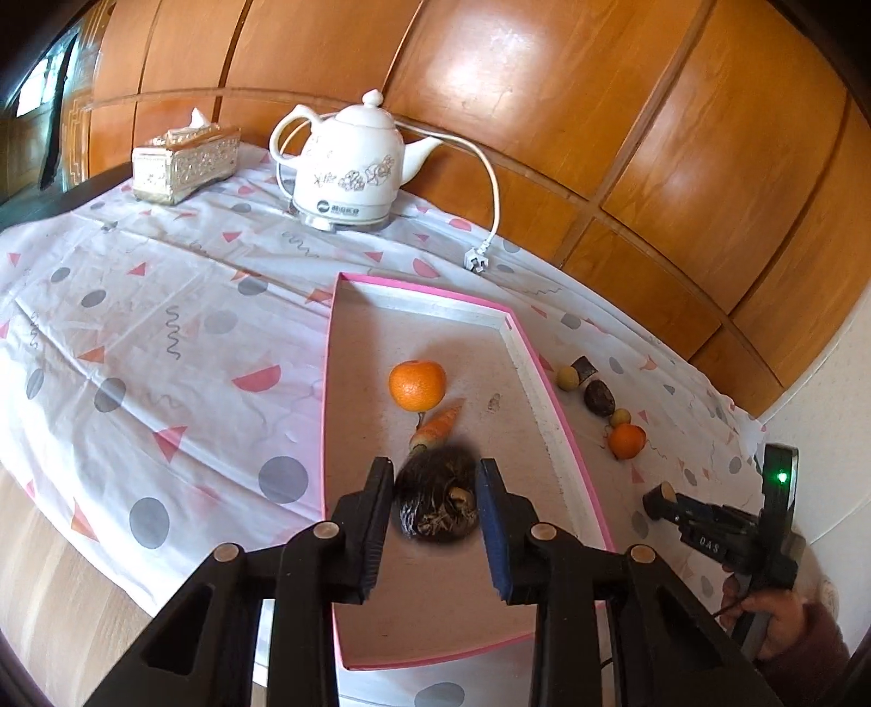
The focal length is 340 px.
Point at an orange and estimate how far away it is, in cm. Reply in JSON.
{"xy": [418, 384], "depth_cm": 22.4}
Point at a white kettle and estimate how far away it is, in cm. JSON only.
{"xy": [355, 160], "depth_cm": 33.8}
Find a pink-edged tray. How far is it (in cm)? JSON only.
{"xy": [434, 607], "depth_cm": 15.8}
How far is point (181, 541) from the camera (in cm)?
13.0
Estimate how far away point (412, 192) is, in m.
0.503
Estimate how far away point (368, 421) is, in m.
0.228
